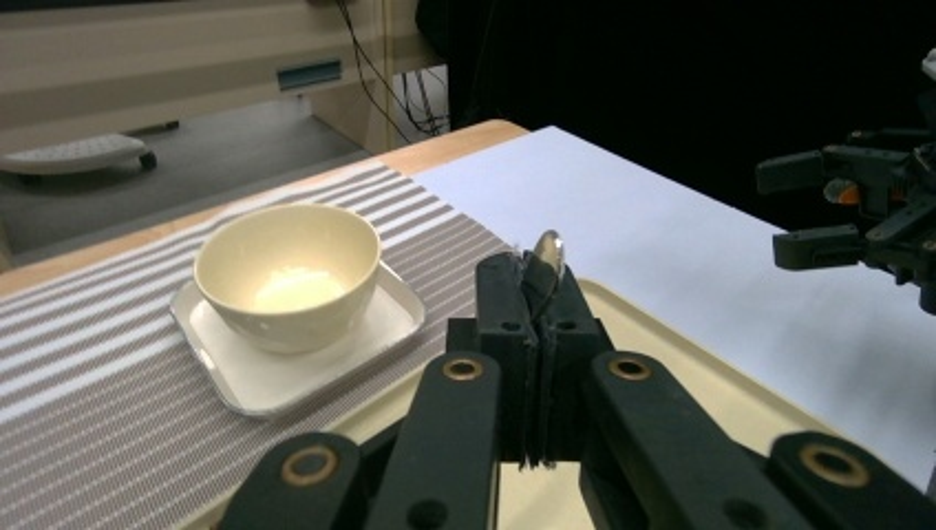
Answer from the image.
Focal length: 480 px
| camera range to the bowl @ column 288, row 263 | 37.2 centimeters. |
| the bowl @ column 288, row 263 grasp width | 11.4 centimeters. |
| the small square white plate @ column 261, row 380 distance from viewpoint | 31.9 centimeters. |
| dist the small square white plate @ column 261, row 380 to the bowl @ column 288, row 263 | 9.5 centimeters. |
